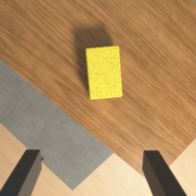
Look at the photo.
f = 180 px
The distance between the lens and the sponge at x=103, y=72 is 16 in.
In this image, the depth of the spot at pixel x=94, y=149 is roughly 18 in.
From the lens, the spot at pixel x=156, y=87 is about 18 in away.
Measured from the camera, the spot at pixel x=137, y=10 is 17 in away.
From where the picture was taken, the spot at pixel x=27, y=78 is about 17 in away.
